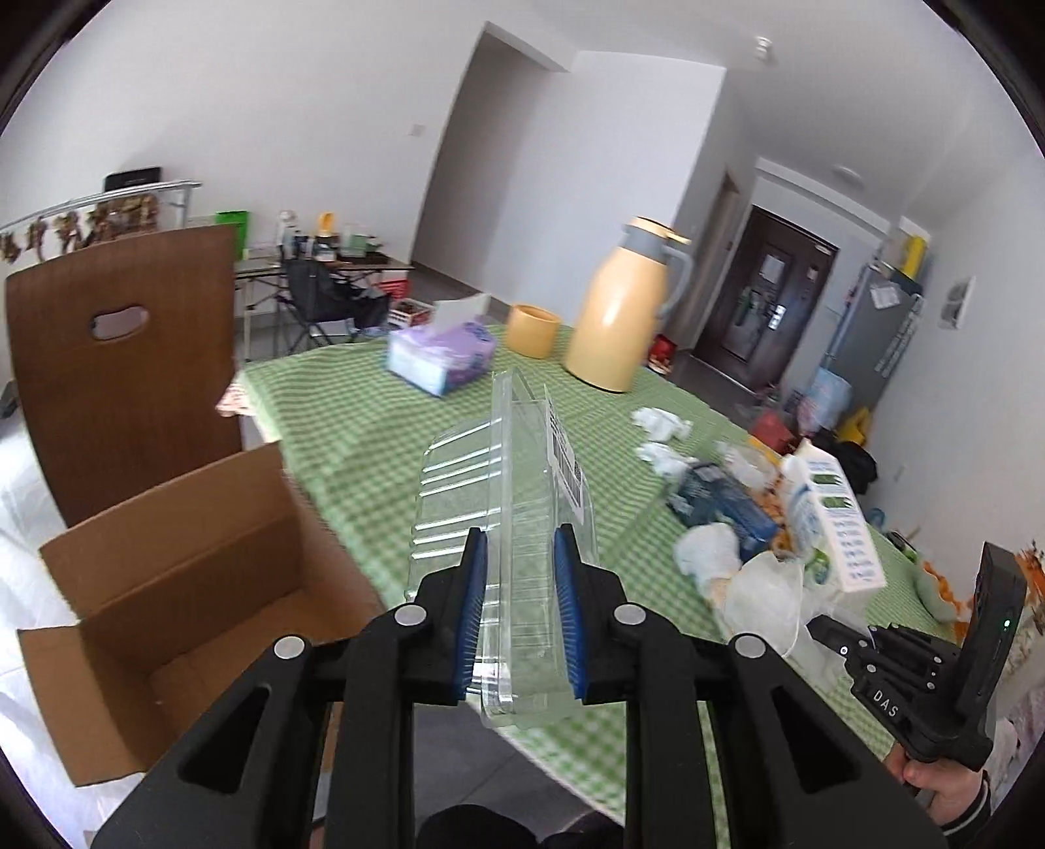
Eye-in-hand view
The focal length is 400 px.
> To keep the part of the white milk carton at 833,541 in view, which half of the photo should you cover, the right or left?
left
> The white milk carton at 833,541 lands on which side, left or right, if the image is flipped top-to-bottom?
right
